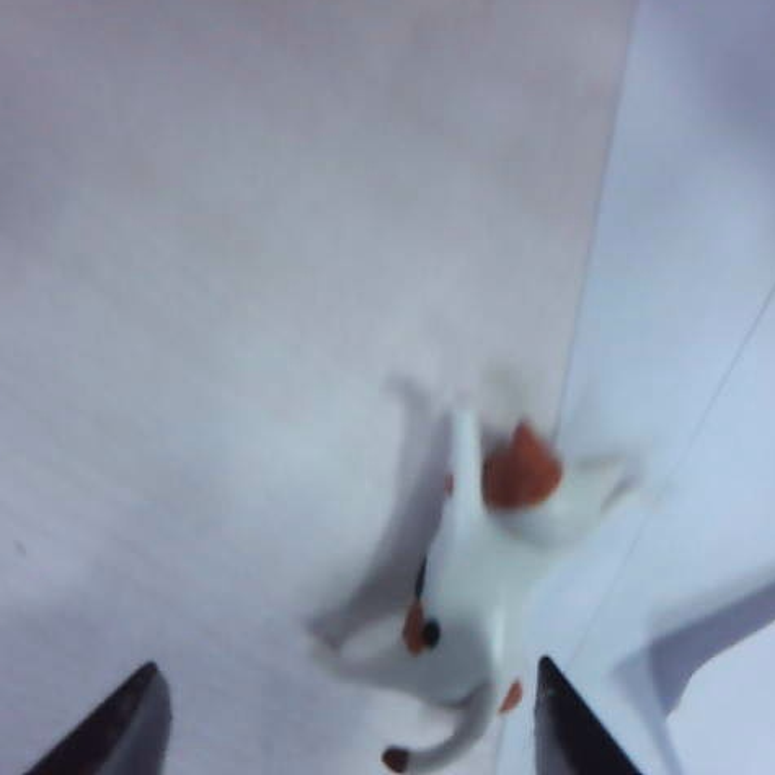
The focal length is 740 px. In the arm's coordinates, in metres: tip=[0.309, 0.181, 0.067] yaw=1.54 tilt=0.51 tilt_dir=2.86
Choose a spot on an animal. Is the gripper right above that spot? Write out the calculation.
Animal: pixel (477, 622)
Where the gripper would land: (351, 585)
Gap right in the image ≈ 0.019 m
Gap up in the image ≈ -0.001 m
Image right, in the arm's axes = (cos(yaw), sin(yaw)) = (cos(1.54), sin(1.54)) = (0.031, 1.000)
Image up, in the arm's axes = (-sin(yaw), cos(yaw)) = (-1.000, 0.031)
Move = gap right × image right + gap up × image up = 0.019 × (0.031, 1.000) + (-0.001) × (-1.000, 0.031) = (0.002, 0.019) m
Goal = tip + move = (0.309, 0.181) + (0.002, 0.019) = (0.311, 0.200) m
Distance to move = √(0.002² + 0.019²) = 0.019 m
Lined up (within 0.02 m)? 0.019 < 0.02, so yes
